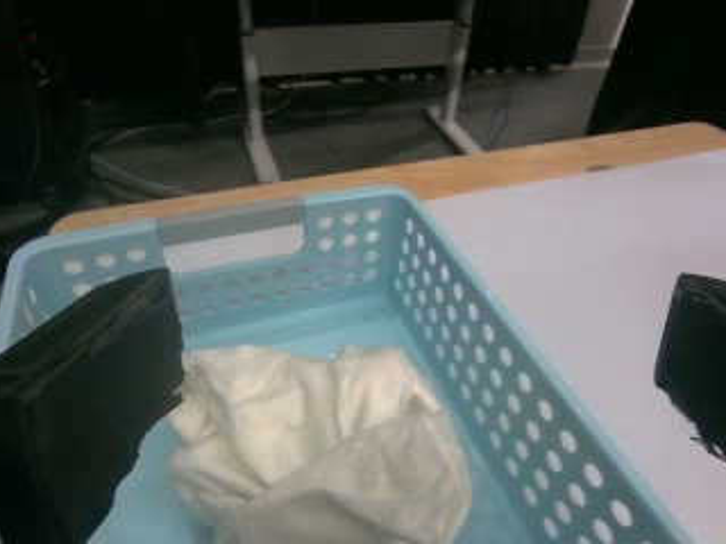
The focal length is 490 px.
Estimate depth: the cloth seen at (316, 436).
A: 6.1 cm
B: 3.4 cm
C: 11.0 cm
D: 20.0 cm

D: 20.0 cm

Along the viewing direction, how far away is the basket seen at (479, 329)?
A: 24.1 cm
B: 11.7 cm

A: 24.1 cm

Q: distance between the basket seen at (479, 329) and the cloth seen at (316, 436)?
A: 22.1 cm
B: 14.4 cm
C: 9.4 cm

C: 9.4 cm

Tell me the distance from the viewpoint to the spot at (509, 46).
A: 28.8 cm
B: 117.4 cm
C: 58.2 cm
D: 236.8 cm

D: 236.8 cm

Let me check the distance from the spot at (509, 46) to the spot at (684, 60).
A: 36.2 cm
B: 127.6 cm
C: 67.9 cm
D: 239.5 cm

B: 127.6 cm

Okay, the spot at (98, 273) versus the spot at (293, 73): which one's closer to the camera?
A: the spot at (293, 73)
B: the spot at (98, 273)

B: the spot at (98, 273)

